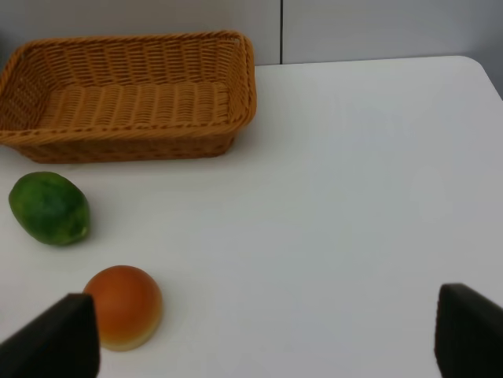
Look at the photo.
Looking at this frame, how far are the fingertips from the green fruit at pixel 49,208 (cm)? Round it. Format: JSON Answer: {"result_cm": 37}
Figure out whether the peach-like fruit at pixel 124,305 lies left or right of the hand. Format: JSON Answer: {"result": "left"}
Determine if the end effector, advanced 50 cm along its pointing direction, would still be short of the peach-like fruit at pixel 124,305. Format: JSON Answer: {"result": false}
